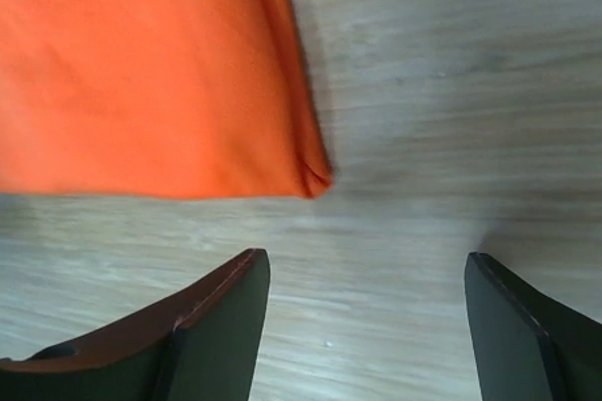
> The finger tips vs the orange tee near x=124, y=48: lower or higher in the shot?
Lower
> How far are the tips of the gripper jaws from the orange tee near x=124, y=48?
Approximately 97 millimetres
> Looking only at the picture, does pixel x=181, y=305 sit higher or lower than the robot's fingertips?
Lower
